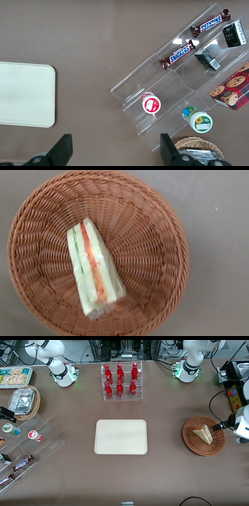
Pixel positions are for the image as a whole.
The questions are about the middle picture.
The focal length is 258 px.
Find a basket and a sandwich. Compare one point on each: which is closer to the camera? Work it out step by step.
Basket: pixel (37, 231), depth ≈ 43.9 cm
Sandwich: pixel (95, 271), depth ≈ 37.0 cm
Compare the depths: 37.0 < 43.9
Answer: sandwich
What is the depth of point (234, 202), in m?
0.41
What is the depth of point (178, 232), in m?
0.38
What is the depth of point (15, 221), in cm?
40.1
